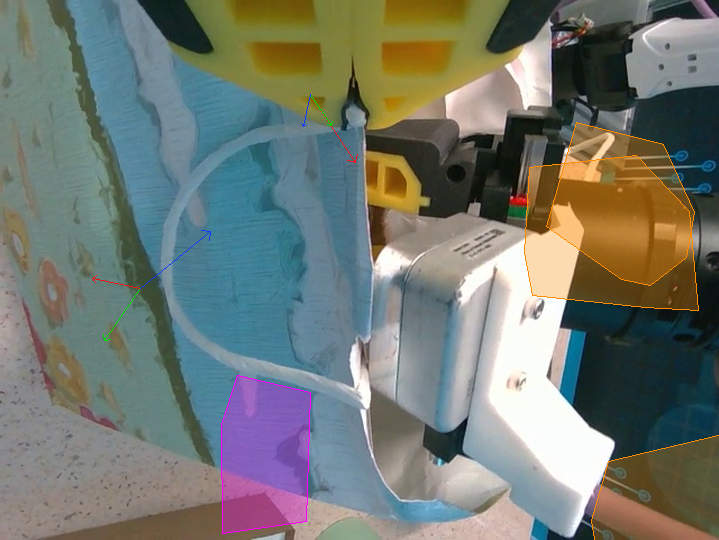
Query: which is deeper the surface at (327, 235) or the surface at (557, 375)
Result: The surface at (557, 375)
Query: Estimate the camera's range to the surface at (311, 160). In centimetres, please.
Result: About 11.3cm
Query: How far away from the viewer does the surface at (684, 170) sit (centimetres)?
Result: About 71.0cm
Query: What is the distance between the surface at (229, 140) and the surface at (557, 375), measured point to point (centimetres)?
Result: About 75.2cm
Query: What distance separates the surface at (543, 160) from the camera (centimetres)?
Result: About 13.5cm
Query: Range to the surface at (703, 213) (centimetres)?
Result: About 14.3cm
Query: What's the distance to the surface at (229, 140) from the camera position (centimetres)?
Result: About 13.2cm
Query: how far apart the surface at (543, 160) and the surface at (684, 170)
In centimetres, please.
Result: About 75.7cm
